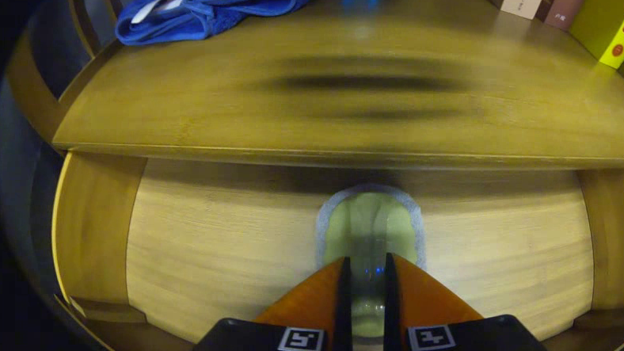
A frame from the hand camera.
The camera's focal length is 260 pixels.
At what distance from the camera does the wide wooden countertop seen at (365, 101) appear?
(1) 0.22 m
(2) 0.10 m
2
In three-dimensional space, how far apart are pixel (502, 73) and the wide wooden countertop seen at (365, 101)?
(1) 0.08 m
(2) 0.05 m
1
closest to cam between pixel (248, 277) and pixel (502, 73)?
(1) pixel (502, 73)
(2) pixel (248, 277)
1
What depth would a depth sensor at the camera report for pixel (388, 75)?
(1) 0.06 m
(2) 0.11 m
2
